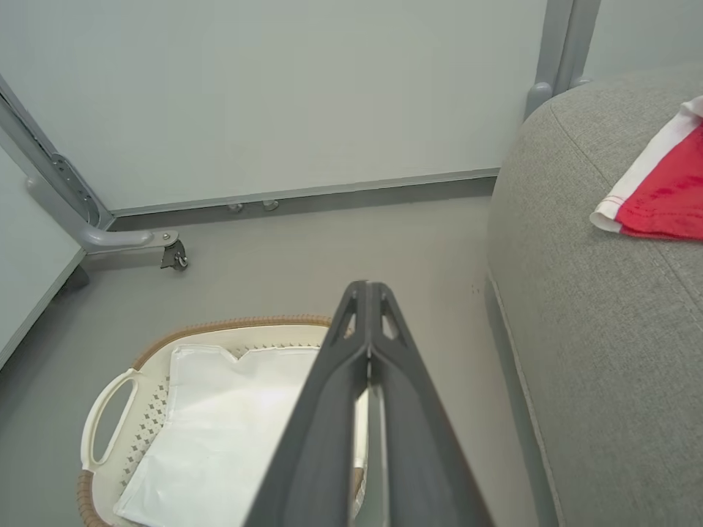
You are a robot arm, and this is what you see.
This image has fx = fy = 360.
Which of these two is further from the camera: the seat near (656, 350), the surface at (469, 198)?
surface at (469, 198)
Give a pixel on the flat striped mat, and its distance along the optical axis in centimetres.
Not visible.
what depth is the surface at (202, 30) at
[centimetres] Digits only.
56.9
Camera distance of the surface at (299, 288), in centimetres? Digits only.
68.2
